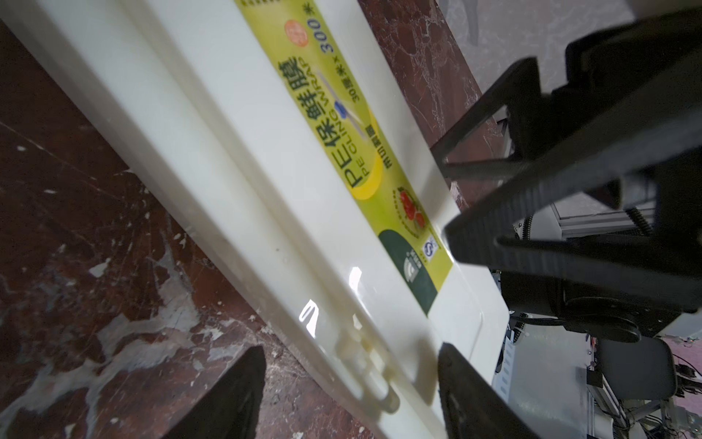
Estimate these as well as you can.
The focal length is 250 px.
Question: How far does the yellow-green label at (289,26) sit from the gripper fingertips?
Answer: 4.3 inches

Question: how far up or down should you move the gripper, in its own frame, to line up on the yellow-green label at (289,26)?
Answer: 4.1 inches up

